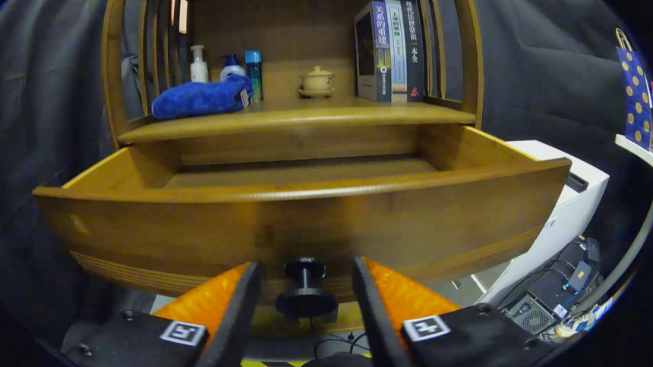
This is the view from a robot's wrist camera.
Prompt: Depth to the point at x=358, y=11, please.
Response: That's 530 mm.

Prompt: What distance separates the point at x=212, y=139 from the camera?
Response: 454 mm.

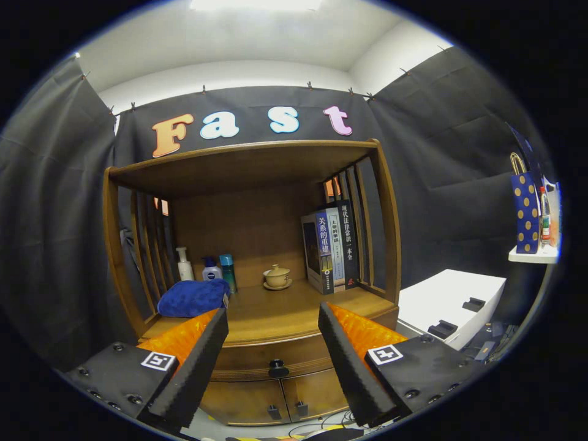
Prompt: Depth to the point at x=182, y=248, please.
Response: That's 578 mm.

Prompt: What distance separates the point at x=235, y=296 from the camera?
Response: 564 mm.

